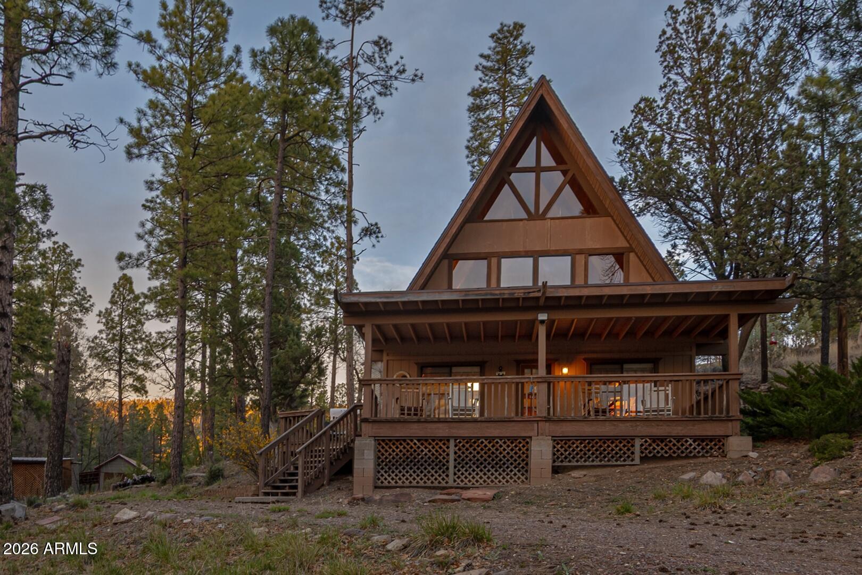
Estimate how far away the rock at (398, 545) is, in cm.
670.0
